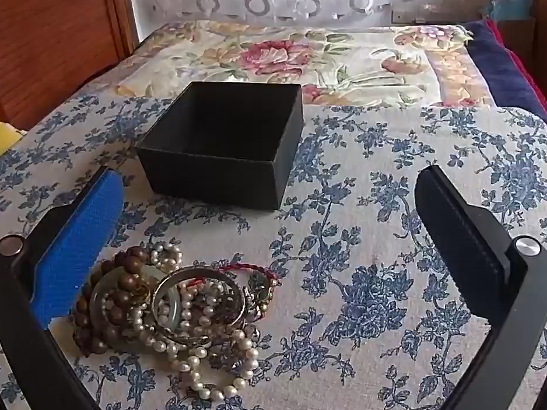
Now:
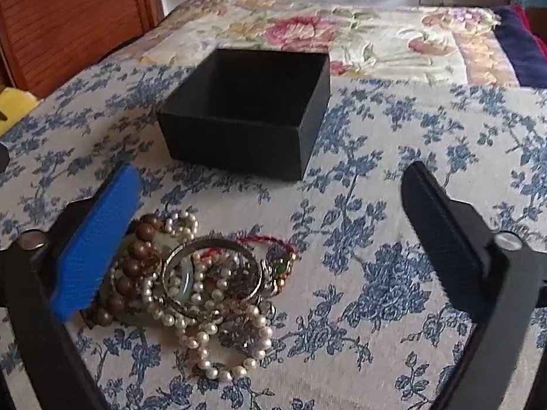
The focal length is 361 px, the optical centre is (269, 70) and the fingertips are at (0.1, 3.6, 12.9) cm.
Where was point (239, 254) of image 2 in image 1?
[223, 282]
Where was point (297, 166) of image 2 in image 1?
[273, 197]
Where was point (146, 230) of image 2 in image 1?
[133, 263]
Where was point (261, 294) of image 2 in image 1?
[245, 319]
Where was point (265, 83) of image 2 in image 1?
[240, 117]
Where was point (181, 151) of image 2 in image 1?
[161, 186]
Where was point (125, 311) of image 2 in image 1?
[118, 339]
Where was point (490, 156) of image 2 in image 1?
[460, 177]
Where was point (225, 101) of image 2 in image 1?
[203, 136]
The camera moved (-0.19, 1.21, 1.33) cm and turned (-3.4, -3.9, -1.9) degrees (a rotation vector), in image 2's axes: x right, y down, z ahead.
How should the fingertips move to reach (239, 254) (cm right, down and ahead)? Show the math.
Same point in image 1: (223, 282)
Lens distortion: too large to triangulate
Depth ≈ 21.7 cm
Right of the camera ≈ -2.0 cm
Down from the camera ≈ 12.2 cm
Offset = (right, down, depth) − fingertips = (-2.0, 12.2, 21.7) − (0.1, 3.6, 12.9) = (-2.1, 8.6, 8.8) cm
Between the fingers? no
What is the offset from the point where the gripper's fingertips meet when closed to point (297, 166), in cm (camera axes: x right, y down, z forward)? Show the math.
Same point in image 1: (273, 197)
Lens distortion: small
With the camera's turn undone = (273, 197) rotated by (3.4, 3.9, 1.9) degrees = (294, 174)
Disparity in y = 174 − 166 = 8 px, too small to triangulate
Depth ≈ 27.5 cm
Right of the camera ≈ 2.1 cm
Down from the camera ≈ 7.5 cm
Offset = (right, down, depth) − fingertips = (2.1, 7.5, 27.5) − (0.1, 3.6, 12.9) = (2.0, 3.9, 14.6) cm
Between the fingers? no
